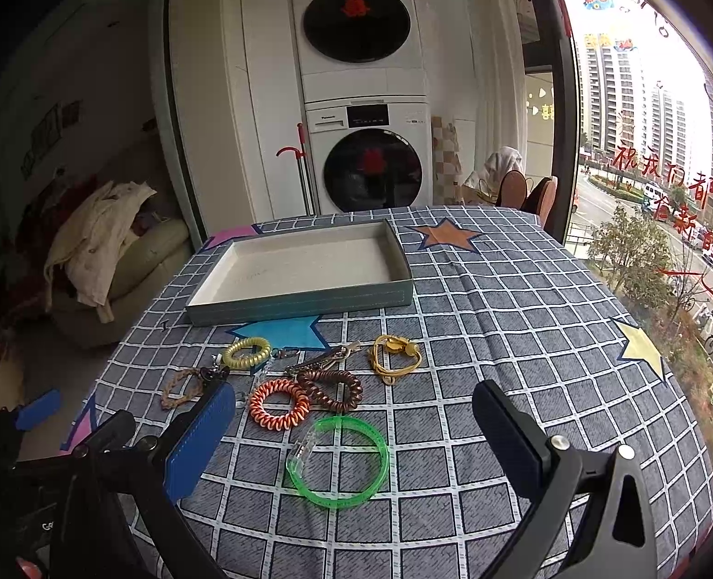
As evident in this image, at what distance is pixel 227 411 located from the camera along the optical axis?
0.10m

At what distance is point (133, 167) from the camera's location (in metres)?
1.10

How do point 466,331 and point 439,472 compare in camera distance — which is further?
point 466,331

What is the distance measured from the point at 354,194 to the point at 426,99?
0.62 meters

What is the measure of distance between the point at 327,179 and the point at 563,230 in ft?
3.77

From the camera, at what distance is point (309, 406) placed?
0.732 ft

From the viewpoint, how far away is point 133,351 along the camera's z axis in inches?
11.91

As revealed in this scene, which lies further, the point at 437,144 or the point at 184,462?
the point at 437,144

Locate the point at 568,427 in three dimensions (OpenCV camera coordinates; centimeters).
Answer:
(18.3, 11.5, 16.8)

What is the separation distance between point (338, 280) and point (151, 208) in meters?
1.24

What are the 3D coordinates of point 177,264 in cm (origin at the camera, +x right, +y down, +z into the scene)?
(-79.4, -11.9, 107.0)

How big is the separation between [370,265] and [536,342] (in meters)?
0.25

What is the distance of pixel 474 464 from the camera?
0.541 ft

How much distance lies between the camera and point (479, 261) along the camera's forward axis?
402 mm

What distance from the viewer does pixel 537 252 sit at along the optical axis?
16.39 inches

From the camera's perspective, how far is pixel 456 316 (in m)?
0.31

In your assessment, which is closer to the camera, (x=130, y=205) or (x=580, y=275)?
(x=580, y=275)

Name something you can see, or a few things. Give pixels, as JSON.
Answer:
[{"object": "green bangle", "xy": [340, 462]}]
